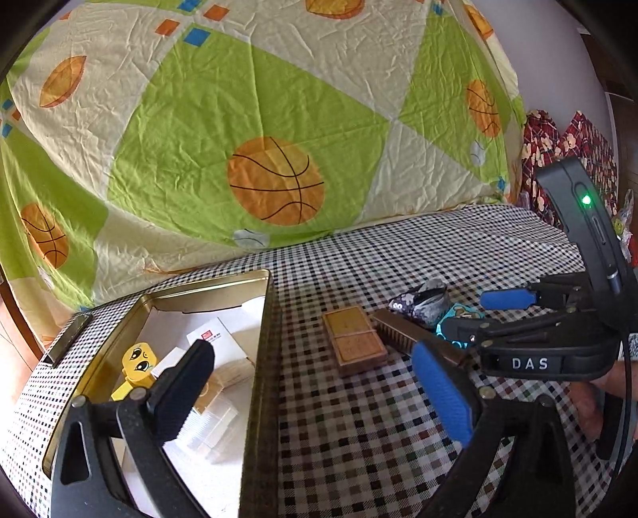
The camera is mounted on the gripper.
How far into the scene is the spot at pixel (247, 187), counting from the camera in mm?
367 millimetres.
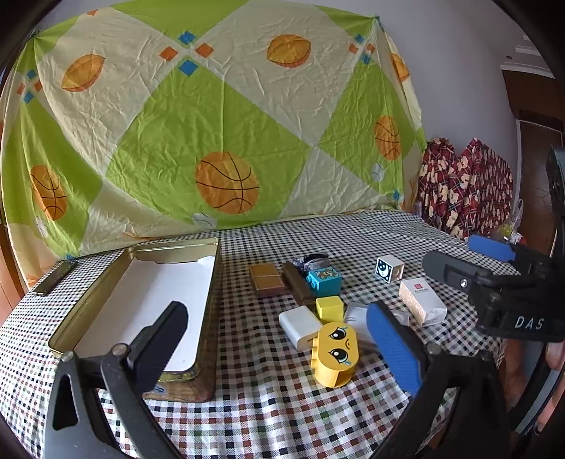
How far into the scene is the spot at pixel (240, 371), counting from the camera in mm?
185 millimetres.
